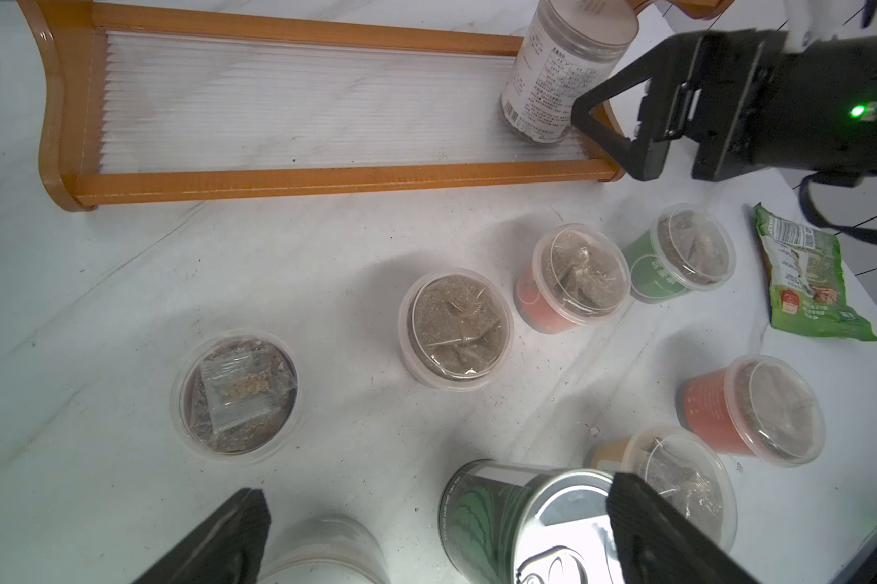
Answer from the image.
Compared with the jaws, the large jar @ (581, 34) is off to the right.
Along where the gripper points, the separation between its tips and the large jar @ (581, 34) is 25.9 cm.
